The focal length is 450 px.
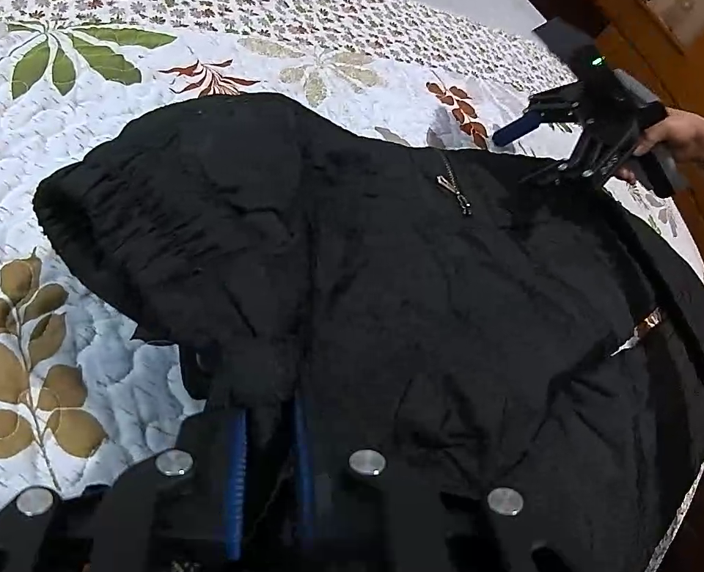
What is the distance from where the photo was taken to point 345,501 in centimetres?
7.3

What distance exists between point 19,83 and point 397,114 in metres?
0.305

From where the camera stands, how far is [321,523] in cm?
6.7

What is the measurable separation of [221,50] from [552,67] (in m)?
0.642

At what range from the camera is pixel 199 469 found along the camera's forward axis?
0.246 feet

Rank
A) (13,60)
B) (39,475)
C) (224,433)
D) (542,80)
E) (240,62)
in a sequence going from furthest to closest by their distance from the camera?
(542,80)
(240,62)
(13,60)
(39,475)
(224,433)

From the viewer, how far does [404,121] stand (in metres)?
0.382

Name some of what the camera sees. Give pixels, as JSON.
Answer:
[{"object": "pants", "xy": [412, 256]}]

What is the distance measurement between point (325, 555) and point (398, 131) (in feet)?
1.162

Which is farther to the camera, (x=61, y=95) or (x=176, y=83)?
(x=176, y=83)

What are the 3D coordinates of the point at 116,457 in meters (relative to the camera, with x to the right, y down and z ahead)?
(-0.088, 0.068, 0.148)

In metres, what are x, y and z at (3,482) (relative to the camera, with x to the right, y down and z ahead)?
(-0.123, 0.076, 0.117)

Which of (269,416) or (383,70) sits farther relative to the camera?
(383,70)

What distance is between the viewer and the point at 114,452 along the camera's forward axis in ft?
0.487

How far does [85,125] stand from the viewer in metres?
0.208

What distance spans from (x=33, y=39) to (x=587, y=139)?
44.6 cm

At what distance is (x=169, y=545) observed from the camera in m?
0.060

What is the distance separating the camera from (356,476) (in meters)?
0.077
